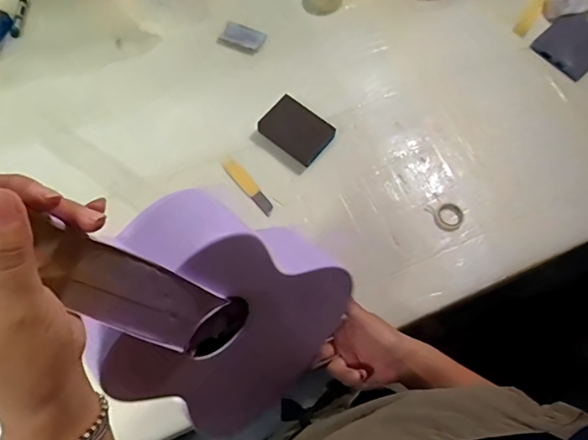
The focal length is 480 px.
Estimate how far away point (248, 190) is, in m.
0.670
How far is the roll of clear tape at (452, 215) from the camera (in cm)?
65.8
